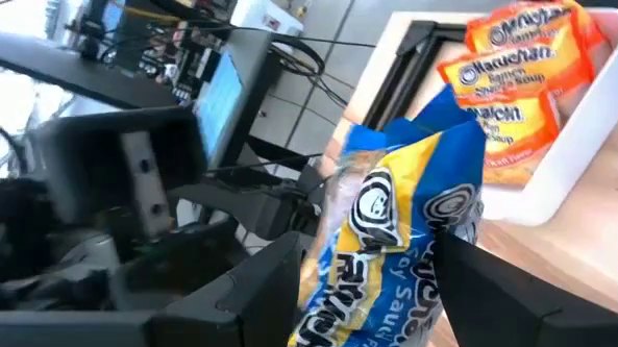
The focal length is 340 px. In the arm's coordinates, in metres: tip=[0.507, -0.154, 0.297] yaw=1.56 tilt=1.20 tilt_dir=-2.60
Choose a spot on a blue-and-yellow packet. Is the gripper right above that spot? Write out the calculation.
Blue-and-yellow packet: at (396, 245)
Where the gripper would land: (372, 246)
Gap right in the image ≈ 0.013 m
Gap up in the image ≈ -0.005 m
Image right, in the arm's axes = (cos(yaw), sin(yaw)) = (cos(1.56), sin(1.56)) = (0.011, 1.000)
Image up, in the arm's axes = (-sin(yaw), cos(yaw)) = (-1.000, 0.011)
Move = gap right × image right + gap up × image up = 0.013 × (0.011, 1.000) + (-0.005) × (-1.000, 0.011) = (0.005, 0.013) m
Target = tip + move = (0.507, -0.154) + (0.005, 0.013) = (0.512, -0.141) m
Length of the move = √(0.005² + 0.013²) = 0.014 m
Lined up (within 0.02 m)? 0.014 < 0.02, so yes
